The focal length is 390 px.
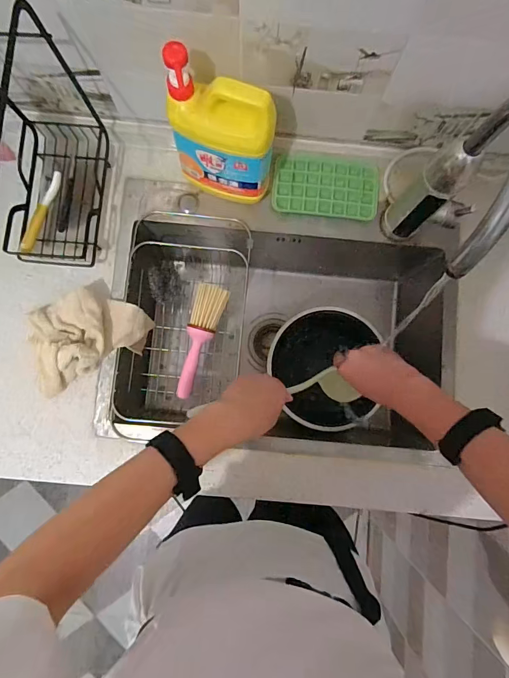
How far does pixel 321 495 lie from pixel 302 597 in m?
0.244

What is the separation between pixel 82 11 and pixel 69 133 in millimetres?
172

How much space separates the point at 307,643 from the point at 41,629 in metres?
0.218

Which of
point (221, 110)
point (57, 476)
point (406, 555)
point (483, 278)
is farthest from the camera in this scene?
point (406, 555)

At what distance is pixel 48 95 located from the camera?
1.984 feet

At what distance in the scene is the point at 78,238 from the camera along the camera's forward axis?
2.153 feet

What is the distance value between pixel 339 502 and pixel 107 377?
1.433ft

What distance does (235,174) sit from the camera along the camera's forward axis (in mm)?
590

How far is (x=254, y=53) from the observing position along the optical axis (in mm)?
505

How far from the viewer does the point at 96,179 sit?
65.0 cm

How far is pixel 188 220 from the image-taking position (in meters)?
0.696

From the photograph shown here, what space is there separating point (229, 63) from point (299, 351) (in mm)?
523

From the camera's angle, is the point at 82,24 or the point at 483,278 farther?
the point at 483,278

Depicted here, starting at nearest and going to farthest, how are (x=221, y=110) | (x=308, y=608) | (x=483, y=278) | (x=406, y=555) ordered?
(x=308, y=608) < (x=221, y=110) < (x=483, y=278) < (x=406, y=555)

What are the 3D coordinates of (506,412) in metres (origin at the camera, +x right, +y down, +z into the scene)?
(0.427, 0.124, 0.666)

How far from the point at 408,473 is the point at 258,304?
43.6cm

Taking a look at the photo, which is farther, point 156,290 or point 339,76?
point 156,290

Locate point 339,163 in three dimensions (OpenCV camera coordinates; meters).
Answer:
(0.150, -0.308, 0.689)

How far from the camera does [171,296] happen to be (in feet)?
2.377

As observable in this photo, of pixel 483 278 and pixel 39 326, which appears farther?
pixel 483 278

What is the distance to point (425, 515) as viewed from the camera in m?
0.627

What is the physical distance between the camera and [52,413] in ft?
2.132

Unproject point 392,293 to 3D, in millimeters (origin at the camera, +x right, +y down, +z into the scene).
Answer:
(300, -100, 857)
